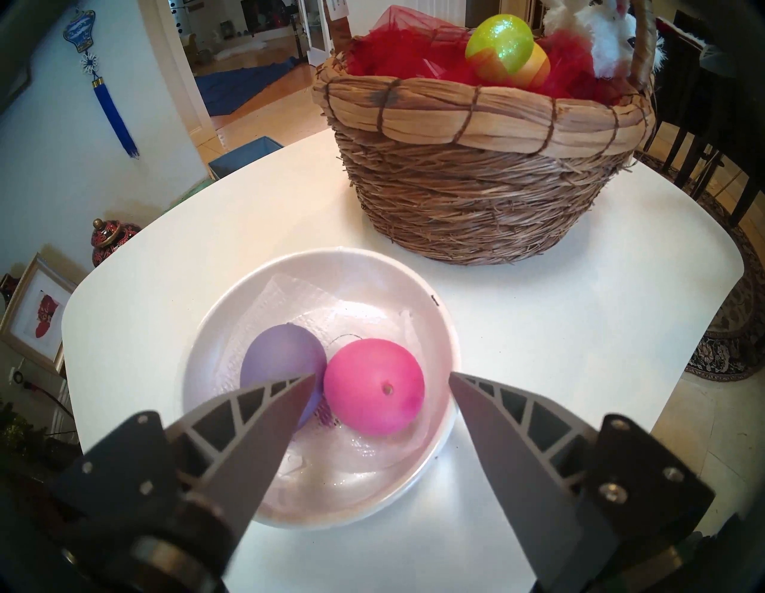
Prompt: how far apart the white bowl seen at 354,274 and the orange egg seen at 535,70
Response: 170 mm

Prompt: Compared to 70 mm, is the pink egg seen at 373,377 wider? Write 1 for yes and 0 for no.
Response: 0

Prompt: What is the Euclidean distance between the purple egg seen at 285,353 and the pink egg seen at 373,377?
Response: 45 mm

Prompt: What's the distance from my viewpoint to the pink egg seen at 373,377?
Response: 110 mm

Prompt: I want to know how far the orange egg seen at 535,70 is from the camera.
Response: 155 mm

